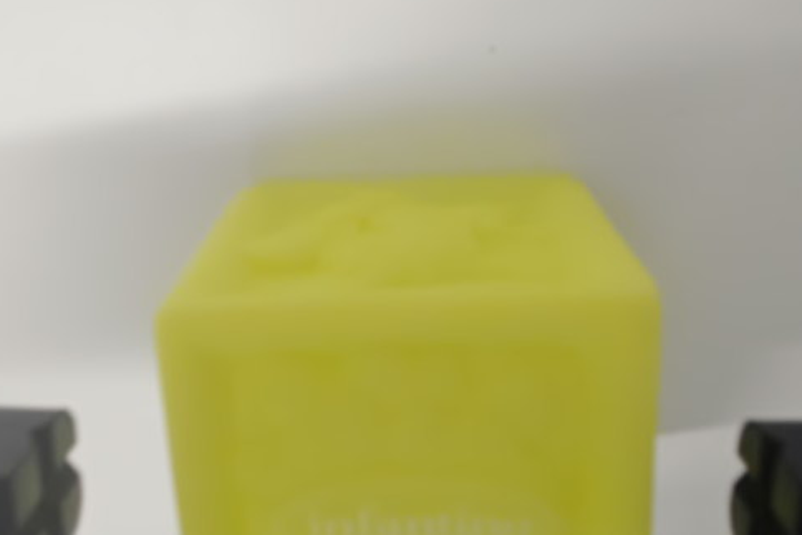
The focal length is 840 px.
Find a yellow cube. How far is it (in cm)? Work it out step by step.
Position in the image: (408, 396)
Endpoints: (163, 391), (658, 391)
Size in pixels = 658 - 163 = 495 px
True size ≈ 5.5 cm
Depth = focal length × true size / size in pixels = 840 × 5.5 / 495 = 9.3 cm
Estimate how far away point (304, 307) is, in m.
0.09
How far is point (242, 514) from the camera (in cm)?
9.5
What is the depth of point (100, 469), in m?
0.15
